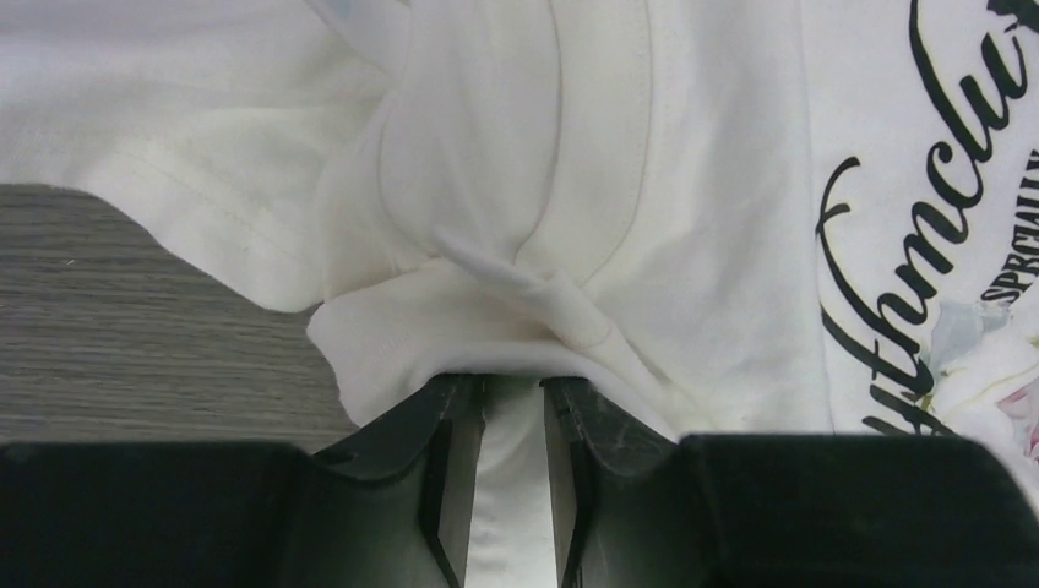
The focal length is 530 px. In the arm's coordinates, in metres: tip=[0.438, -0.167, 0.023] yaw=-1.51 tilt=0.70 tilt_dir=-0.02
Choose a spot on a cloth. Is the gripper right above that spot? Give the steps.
Cloth: pixel (567, 186)
Going straight down, the gripper lands at: (508, 360)
Offset right in the picture ~ 0.016 m
Offset up in the picture ~ 0.048 m
Picture right, in the arm's axes = (cos(yaw), sin(yaw)) = (cos(-1.51), sin(-1.51)) = (0.061, -0.998)
Picture up, in the arm's axes = (-sin(yaw), cos(yaw)) = (0.998, 0.061)
Move = offset right * picture right + offset up * picture up = 0.016 * (0.061, -0.998) + 0.048 * (0.998, 0.061) = (0.049, -0.013) m
Goal = tip + move = (0.438, -0.167) + (0.049, -0.013) = (0.487, -0.180) m
Length of the move = sqrt(0.049**2 + (-0.013)**2) = 0.051 m
Lined up (within 0.02 m)? 0.051 >= 0.02, so no
